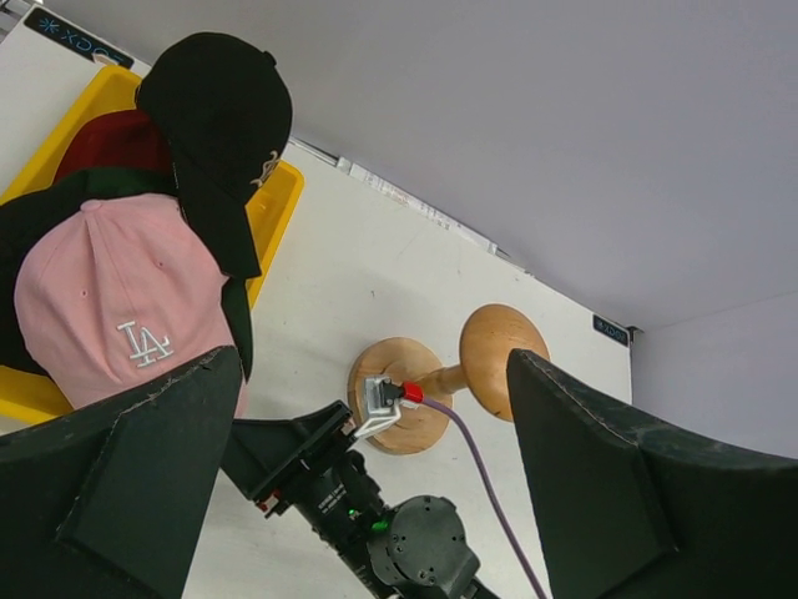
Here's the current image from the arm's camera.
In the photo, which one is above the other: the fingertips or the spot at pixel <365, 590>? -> the fingertips
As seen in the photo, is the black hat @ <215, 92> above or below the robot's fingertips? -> above
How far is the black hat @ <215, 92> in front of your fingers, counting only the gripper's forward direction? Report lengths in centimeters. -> 33.4
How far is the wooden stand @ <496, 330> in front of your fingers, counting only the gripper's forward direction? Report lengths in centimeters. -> 20.7
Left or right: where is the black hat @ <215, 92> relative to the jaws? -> left
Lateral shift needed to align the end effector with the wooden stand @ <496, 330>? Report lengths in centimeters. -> right: 11.0
